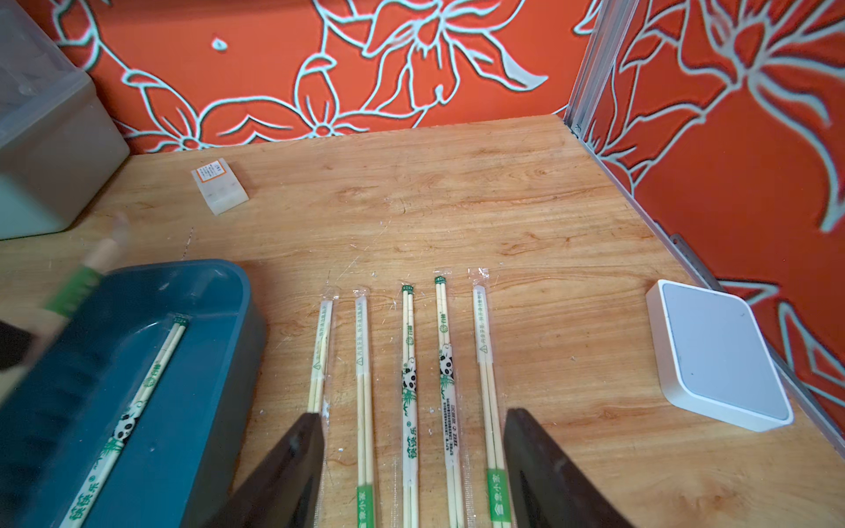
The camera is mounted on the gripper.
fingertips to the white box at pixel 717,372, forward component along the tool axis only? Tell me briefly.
4.2 inches or so.
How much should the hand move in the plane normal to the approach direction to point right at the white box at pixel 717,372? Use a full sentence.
It's 9.2 inches to the right and 3.5 inches down in the gripper's frame.
